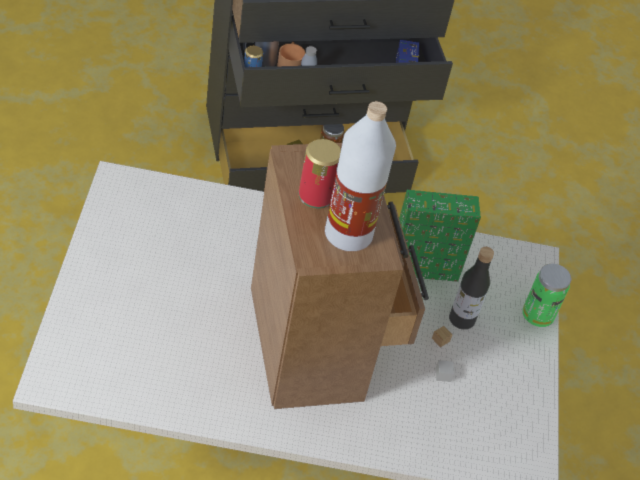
Input: Which is nearer in depth, the can @ (319,173) or the spot at pixel (19,242)?
Output: can @ (319,173)
Input: Is the gap between the camera and the spot at pixel (468,271) smaller than 100cm?
Output: Nope.
Input: What distance separates the block @ (442,336) from the camera, in cm?
Output: 254
Input: Between the jar @ (546,295) and the spot at pixel (34,432), which is at greater depth?
Output: spot at pixel (34,432)
